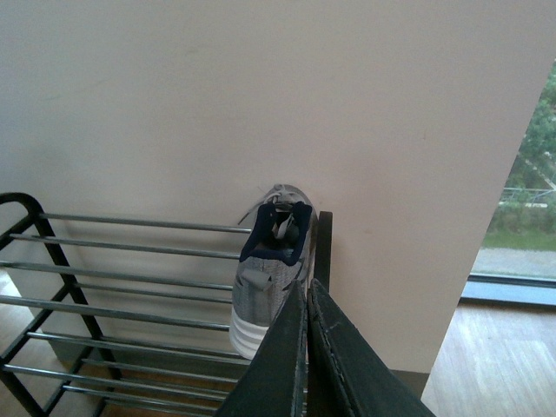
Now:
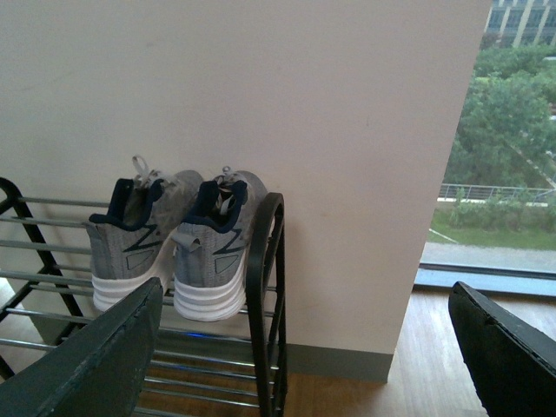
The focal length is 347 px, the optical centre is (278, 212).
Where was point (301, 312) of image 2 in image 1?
hidden
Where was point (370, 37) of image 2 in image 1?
[367, 41]
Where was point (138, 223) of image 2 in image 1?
moved
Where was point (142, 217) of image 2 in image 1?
moved
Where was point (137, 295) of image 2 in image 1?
on the gripper
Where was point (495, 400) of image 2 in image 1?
on the gripper
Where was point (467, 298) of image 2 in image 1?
on the gripper
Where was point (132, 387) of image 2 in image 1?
on the gripper
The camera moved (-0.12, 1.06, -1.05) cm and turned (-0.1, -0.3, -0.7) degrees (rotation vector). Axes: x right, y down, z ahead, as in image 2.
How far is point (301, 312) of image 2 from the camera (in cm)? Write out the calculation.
Match in image 1: hidden, so can't triangulate
Estimated depth ~ 68.4 cm
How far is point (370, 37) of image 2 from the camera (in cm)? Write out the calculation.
Match in image 1: (367, 41)
Lens distortion: small
Without the rotation = (367, 41) rotated by (0.1, 0.3, 0.7) degrees = (371, 41)
Shift in y = 41 - 37 = 4 px, too small to triangulate
Estimated depth ~ 42.3 cm
